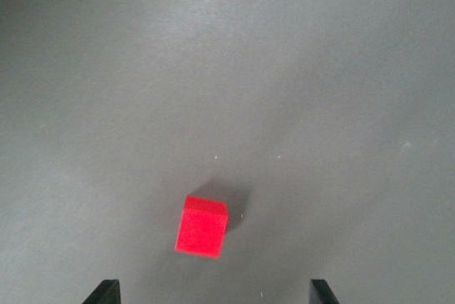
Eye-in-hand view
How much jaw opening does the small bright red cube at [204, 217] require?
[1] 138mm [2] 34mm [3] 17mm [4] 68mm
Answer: 2
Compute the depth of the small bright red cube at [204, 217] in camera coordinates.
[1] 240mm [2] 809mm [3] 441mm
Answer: 1
